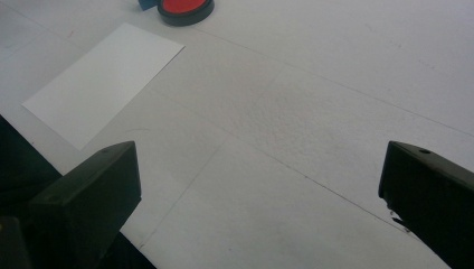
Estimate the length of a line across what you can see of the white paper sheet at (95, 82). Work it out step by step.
Physical span ≈ 14.6 cm
Opposite edges: (51, 127), (147, 31)
Span in the image = √((147 - 51)² + (127 - 31)²) = 136 px
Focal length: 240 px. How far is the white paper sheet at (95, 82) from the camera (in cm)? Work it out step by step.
Distance from the camera = focal length · physical span / span in the image = 240 · 14.6 / 136 = 25.8 cm
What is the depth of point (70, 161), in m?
0.21
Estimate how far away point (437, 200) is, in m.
0.07
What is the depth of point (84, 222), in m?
0.06
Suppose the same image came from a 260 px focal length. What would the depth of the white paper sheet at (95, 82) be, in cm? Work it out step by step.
Distance from the camera = focal length · physical span / span in the image = 260 · 14.6 / 136 = 27.9 cm
